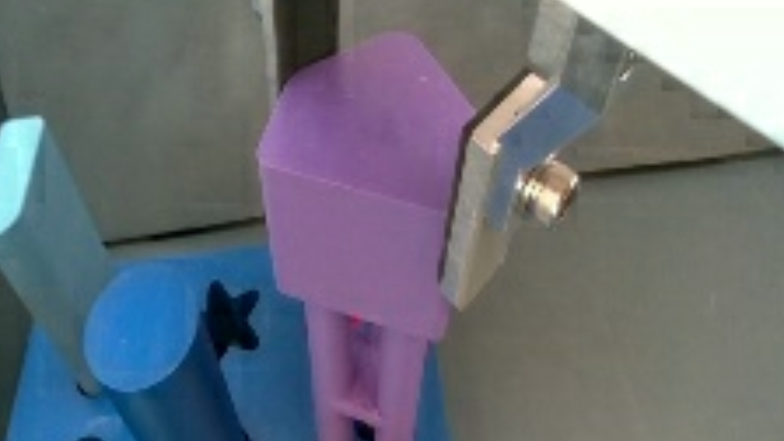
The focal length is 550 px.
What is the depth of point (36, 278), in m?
0.24
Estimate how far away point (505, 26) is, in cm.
38.7
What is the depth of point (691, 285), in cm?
36.6
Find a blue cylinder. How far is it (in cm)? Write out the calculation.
Pixel: (145, 341)
Edges: (121, 412), (223, 377)
Apparent size = √((223 - 121)² + (412 - 377)²) = 108 px
True size ≈ 3.9 cm
Distance = focal length × true size / apparent size = 550 × 3.9 / 108 = 19.9 cm
